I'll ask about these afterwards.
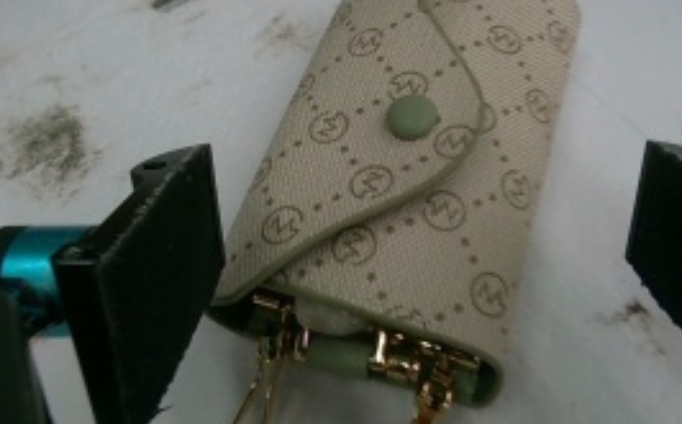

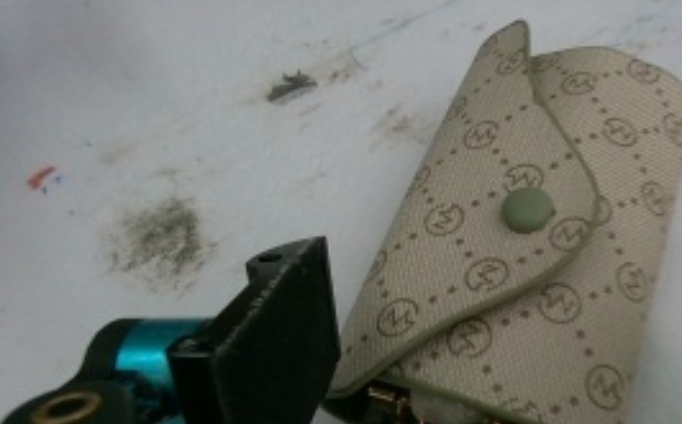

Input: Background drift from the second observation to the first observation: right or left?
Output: left
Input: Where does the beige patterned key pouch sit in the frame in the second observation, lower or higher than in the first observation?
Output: lower
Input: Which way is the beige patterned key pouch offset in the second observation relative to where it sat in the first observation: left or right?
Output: right
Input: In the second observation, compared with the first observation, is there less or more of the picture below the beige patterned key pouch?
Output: less
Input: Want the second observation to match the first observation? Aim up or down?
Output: down
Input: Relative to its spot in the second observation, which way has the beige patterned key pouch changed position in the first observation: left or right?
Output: left
